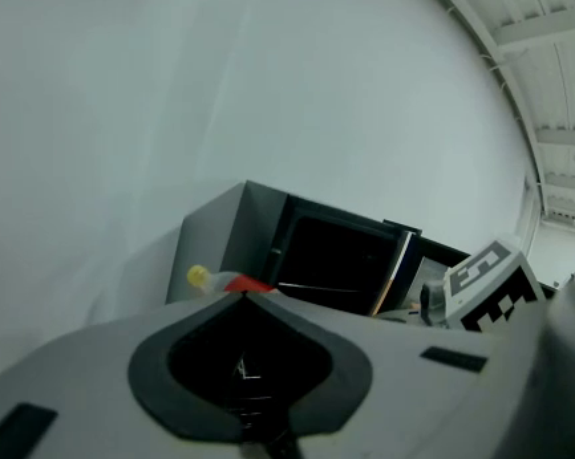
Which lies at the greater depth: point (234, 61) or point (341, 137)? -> point (341, 137)
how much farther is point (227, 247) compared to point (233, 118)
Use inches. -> ~4.3 inches
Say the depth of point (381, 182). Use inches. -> ~35.1 inches
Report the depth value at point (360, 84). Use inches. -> ~27.9 inches
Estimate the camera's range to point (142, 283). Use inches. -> ~21.7 inches
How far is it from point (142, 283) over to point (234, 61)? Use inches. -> ~31.8 inches
